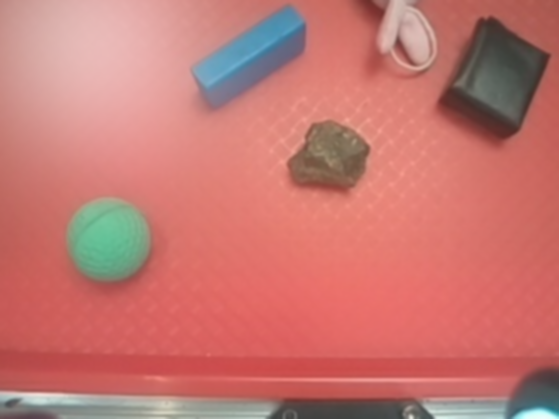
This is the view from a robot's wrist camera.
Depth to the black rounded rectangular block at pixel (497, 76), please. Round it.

27cm.

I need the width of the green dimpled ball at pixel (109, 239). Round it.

4cm.

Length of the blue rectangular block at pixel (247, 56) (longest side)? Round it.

6cm.

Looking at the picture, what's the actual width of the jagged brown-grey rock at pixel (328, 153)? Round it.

3cm.

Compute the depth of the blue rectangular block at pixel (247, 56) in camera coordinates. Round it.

26cm.

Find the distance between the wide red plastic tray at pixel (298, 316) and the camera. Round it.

28cm.

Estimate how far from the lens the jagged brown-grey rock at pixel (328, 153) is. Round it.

26cm.

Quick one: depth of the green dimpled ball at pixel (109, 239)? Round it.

25cm.

